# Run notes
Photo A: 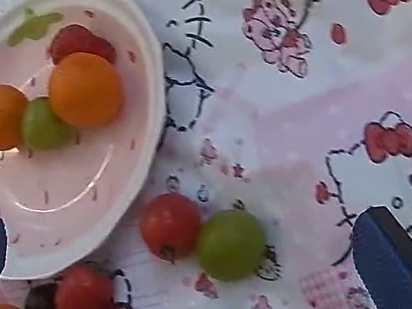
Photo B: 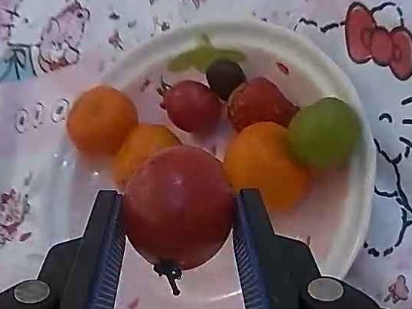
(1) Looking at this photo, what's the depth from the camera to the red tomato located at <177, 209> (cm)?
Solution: It's 10.7 centimetres away.
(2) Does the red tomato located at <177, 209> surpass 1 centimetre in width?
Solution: Yes.
